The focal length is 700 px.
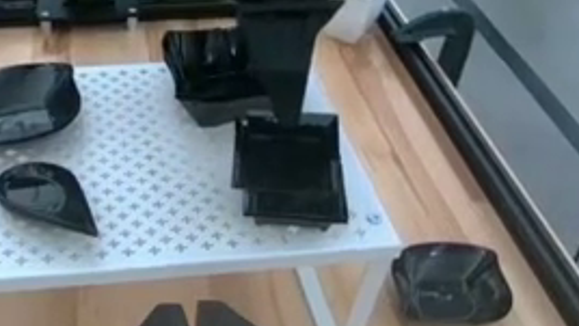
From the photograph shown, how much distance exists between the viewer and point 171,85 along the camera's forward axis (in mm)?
542

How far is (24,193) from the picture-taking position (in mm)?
403

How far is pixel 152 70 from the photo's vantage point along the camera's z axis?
55.5cm

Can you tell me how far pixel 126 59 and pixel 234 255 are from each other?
0.453 meters

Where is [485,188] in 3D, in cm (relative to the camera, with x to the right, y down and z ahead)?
(17.7, 2.6, 71.3)

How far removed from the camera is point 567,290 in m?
0.613

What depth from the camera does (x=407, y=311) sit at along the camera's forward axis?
58.1 cm

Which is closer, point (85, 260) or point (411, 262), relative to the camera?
point (85, 260)

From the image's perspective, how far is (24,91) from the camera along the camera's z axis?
46.1cm

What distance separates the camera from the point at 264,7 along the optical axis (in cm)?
41.1

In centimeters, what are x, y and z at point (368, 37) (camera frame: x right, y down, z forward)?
(8.9, -15.1, 90.4)

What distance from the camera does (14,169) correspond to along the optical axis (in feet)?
1.365

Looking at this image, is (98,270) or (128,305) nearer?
(98,270)

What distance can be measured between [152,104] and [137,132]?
0.035m

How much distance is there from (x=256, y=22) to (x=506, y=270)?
339mm

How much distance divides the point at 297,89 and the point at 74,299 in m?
0.250

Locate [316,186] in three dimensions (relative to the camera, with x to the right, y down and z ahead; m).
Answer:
(0.015, 0.015, 0.453)

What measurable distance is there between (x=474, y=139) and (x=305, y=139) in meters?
0.335

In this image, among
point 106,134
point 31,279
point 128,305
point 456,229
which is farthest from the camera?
point 456,229

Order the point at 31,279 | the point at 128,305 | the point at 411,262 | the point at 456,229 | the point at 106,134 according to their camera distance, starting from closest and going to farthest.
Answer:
the point at 31,279 < the point at 106,134 < the point at 128,305 < the point at 411,262 < the point at 456,229

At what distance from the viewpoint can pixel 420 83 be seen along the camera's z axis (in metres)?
0.834

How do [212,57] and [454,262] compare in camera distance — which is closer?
[212,57]

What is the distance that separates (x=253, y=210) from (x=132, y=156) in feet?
0.325
